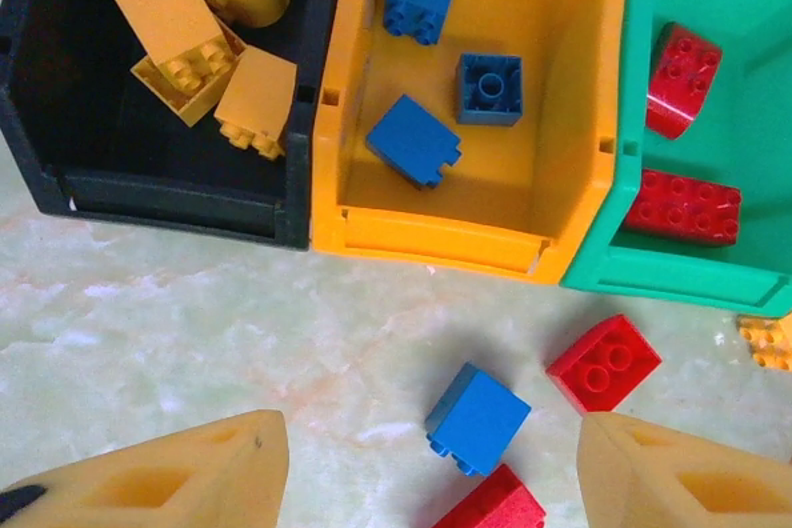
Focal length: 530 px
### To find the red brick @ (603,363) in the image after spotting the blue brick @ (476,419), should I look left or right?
right

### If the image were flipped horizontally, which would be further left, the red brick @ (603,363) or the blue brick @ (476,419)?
the red brick

